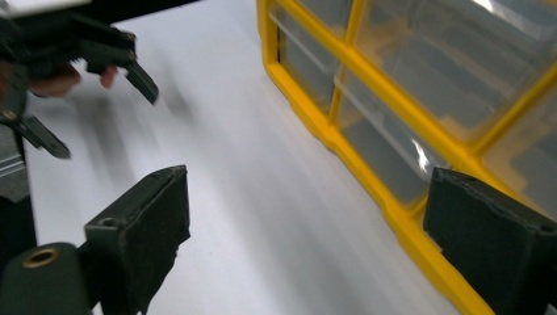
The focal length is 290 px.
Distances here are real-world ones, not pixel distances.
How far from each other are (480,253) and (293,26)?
0.259 metres

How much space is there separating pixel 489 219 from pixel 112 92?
41.5 centimetres

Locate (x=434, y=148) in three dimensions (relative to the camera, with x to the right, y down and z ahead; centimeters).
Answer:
(10.4, -0.6, 18.9)

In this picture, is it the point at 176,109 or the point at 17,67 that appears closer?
the point at 17,67

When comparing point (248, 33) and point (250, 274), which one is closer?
point (250, 274)

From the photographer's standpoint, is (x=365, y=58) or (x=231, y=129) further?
(x=231, y=129)

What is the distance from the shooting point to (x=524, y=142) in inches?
5.75

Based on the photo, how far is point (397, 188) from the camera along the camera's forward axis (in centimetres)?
25.4

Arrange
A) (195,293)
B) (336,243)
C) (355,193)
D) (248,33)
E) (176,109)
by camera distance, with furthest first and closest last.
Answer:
(248,33)
(176,109)
(355,193)
(336,243)
(195,293)

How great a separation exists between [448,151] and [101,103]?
1.253 feet

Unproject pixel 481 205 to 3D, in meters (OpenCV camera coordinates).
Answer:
(0.052, 0.012, 0.073)

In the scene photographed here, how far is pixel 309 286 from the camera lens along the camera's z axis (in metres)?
0.241

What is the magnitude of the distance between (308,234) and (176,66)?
295 millimetres

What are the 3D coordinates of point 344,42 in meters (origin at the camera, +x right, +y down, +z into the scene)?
(0.053, -0.091, 0.226)

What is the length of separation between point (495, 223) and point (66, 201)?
34.2cm

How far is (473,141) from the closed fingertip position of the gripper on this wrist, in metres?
0.121

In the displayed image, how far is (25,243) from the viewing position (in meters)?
0.311

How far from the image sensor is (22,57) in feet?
0.765

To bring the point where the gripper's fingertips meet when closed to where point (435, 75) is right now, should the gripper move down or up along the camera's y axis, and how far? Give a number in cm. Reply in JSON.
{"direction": "up", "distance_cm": 5.6}

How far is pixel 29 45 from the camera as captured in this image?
238 millimetres

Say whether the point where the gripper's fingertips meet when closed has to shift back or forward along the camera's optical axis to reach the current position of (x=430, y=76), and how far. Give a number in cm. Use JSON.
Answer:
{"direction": "forward", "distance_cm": 6.3}

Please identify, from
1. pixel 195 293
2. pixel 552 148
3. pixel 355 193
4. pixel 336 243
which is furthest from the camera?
pixel 355 193

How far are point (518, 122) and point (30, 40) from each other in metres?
0.353

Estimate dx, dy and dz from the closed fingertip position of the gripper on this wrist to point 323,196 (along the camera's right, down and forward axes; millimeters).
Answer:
(37, 33, 177)

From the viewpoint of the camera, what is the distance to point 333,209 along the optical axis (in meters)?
0.281

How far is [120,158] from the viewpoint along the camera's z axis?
0.314m

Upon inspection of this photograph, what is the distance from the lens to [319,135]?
0.314 meters
